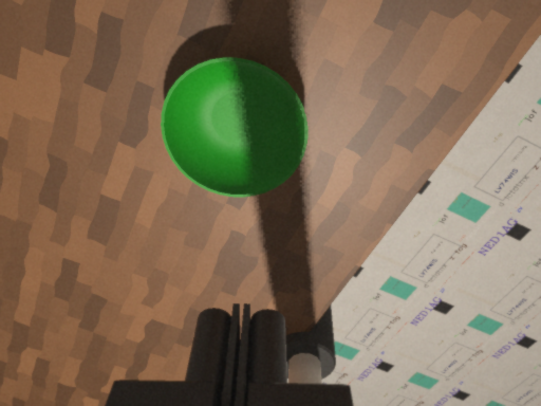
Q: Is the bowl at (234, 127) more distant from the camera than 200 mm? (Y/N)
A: Y
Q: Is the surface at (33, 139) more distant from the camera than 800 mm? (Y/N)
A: N
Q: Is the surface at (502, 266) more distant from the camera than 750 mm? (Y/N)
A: Y
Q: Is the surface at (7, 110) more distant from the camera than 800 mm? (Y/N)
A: N
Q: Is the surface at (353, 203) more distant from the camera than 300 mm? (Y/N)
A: Y
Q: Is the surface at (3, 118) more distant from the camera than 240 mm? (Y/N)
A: Y
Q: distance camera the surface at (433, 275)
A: 1519 mm
